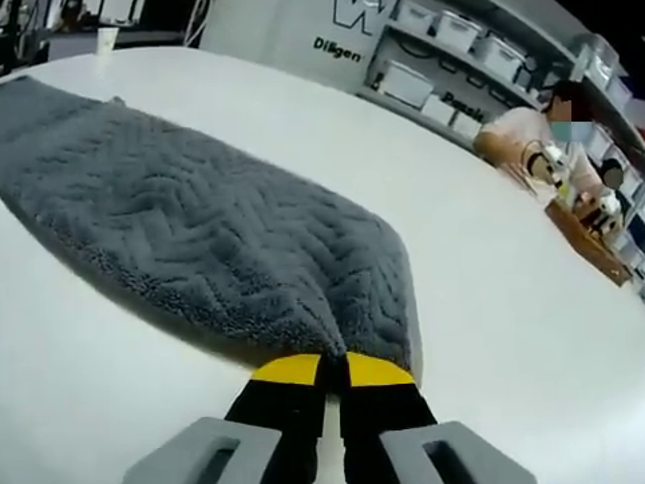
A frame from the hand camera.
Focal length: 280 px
How far away does the towel at (189, 226) sit from the point where this was shot?
Answer: ~14.2 centimeters
Compute the depth of the point at (266, 431) in camera coordinates.
Answer: ~6.3 centimeters
Is the point at (394, 373) further back in the scene than the point at (233, 4)?
Answer: no
What depth does the camera see the point at (129, 353) at?
Answer: ~9.7 centimeters
camera to the point at (163, 419) distance pls
Answer: ~8.4 centimeters
